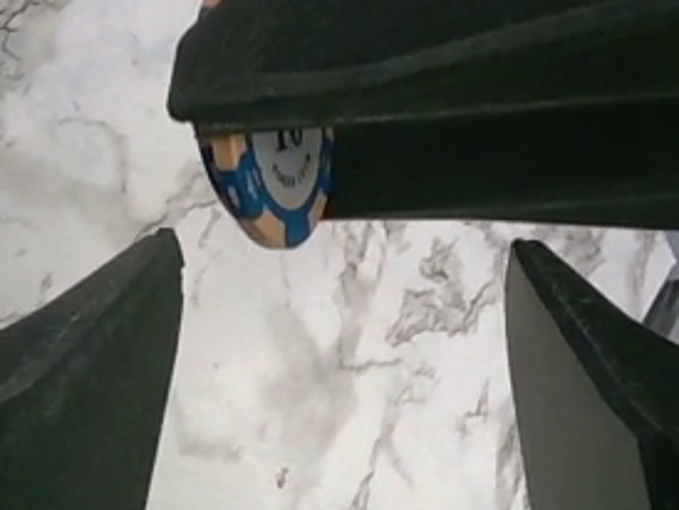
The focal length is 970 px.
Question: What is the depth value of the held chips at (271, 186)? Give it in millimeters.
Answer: 141

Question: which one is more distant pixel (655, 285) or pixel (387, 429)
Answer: pixel (655, 285)

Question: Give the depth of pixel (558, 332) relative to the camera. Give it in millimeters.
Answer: 105

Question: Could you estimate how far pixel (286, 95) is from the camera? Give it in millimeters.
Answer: 120

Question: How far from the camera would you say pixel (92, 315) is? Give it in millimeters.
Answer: 112

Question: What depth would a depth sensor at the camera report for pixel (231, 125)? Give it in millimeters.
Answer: 125

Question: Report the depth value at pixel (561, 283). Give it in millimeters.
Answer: 121

